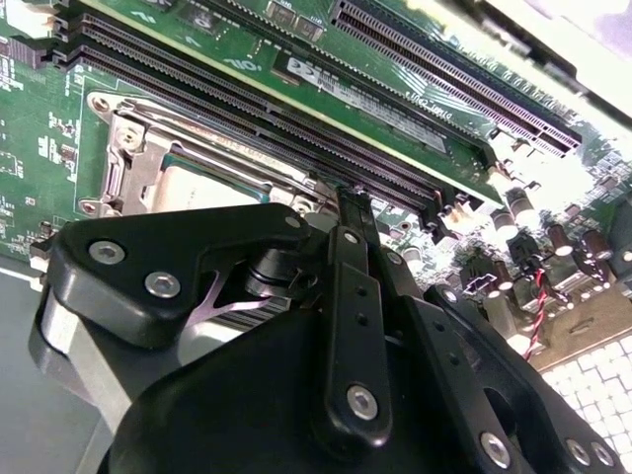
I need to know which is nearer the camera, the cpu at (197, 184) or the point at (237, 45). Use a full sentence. In this photo, of the cpu at (197, 184) and the point at (237, 45), the one closer to the camera is the point at (237, 45).
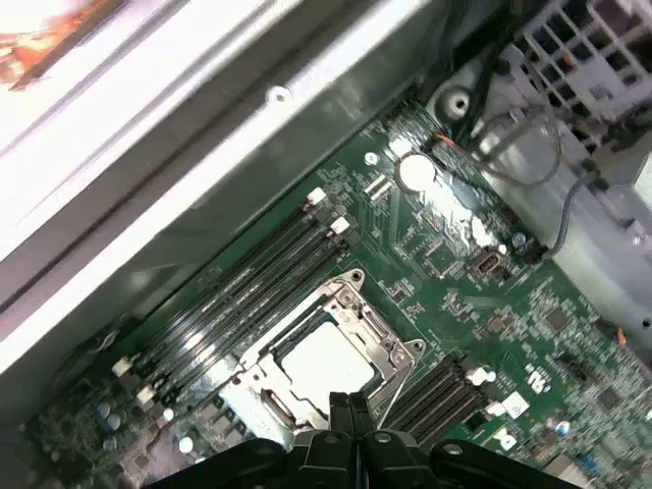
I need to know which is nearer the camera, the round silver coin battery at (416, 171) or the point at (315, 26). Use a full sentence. In this photo, of the round silver coin battery at (416, 171) and the point at (315, 26), the one closer to the camera is the point at (315, 26).
